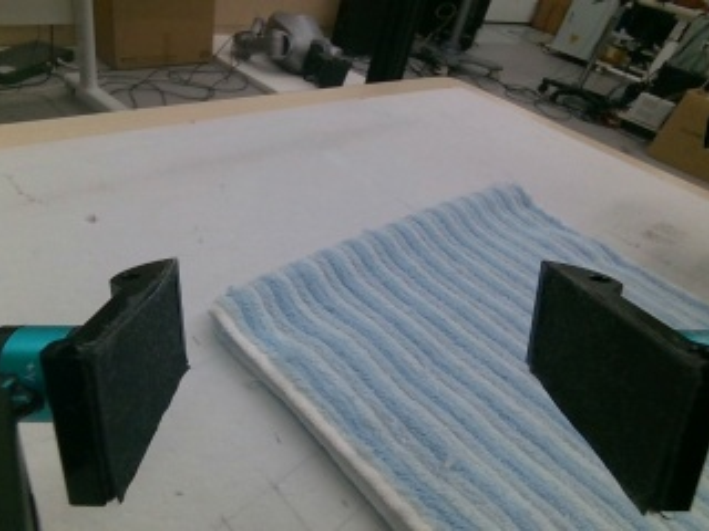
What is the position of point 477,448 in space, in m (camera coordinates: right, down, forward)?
(0.048, 0.073, 0.196)

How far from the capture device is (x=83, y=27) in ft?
5.106

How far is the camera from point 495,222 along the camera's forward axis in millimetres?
353

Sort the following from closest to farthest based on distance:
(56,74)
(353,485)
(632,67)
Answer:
(353,485) < (56,74) < (632,67)

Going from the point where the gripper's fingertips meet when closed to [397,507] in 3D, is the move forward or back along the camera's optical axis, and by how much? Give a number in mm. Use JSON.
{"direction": "forward", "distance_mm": 52}

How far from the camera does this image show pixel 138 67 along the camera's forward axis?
2091 mm

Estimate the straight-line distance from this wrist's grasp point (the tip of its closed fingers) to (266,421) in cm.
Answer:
9.0

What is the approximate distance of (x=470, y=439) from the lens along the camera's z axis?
199mm

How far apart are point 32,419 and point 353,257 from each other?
212 millimetres

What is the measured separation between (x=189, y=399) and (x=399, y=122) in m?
0.365

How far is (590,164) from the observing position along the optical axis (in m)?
0.509

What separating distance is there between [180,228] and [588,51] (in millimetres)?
4297

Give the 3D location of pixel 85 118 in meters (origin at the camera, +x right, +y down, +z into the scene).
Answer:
(-0.200, -0.110, 0.339)

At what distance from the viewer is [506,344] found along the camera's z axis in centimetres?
25.2

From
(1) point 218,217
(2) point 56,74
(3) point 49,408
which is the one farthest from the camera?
(2) point 56,74

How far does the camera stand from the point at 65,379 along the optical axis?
6.2 centimetres

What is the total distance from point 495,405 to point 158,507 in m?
0.142

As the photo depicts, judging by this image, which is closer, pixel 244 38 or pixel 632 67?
pixel 244 38

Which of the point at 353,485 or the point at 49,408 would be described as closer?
the point at 49,408

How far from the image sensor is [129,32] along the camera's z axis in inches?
77.75

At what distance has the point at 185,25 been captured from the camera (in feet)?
7.035

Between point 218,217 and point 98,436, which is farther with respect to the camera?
point 218,217

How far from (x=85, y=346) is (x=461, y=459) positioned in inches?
6.38

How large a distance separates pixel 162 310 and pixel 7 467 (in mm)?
42

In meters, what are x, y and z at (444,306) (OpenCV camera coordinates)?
(0.047, 0.022, 0.263)

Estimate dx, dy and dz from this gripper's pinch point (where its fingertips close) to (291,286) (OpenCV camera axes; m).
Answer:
(-0.031, 0.003, 0.126)

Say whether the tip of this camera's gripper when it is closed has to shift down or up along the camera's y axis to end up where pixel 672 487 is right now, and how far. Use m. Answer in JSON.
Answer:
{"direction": "down", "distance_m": 0.024}
